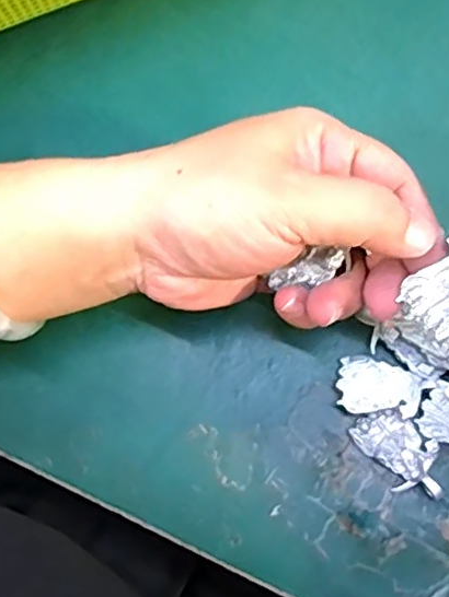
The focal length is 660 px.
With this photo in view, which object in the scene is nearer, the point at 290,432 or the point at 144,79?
the point at 290,432

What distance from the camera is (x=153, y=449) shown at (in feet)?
0.890

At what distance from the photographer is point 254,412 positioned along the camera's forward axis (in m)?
0.272

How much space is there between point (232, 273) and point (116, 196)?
0.147 feet

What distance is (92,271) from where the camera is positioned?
0.754 ft

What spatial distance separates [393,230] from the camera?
0.675 feet

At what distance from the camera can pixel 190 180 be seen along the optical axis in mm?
208

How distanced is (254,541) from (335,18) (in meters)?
0.238

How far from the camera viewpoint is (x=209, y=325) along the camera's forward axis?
0.283 metres

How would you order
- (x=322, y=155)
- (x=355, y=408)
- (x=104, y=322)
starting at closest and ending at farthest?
(x=322, y=155), (x=355, y=408), (x=104, y=322)

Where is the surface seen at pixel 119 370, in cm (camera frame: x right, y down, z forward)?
(-4.3, 3.0, 28.1)

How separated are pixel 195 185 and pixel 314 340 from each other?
0.099 m

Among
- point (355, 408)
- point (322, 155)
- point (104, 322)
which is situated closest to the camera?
point (322, 155)

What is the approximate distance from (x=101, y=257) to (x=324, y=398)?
109 millimetres

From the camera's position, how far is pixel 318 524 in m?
0.260

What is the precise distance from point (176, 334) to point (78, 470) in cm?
6.8

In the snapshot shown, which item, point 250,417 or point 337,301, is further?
point 250,417

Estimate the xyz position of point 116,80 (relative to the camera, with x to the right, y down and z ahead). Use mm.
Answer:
(-49, -100, 310)

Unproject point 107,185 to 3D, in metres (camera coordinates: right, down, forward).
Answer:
(-0.037, -0.036, 0.217)

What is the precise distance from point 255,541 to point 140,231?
0.132 metres

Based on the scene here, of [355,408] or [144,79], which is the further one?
[144,79]

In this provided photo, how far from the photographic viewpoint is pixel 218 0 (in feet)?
1.030

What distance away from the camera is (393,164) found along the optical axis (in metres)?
0.229
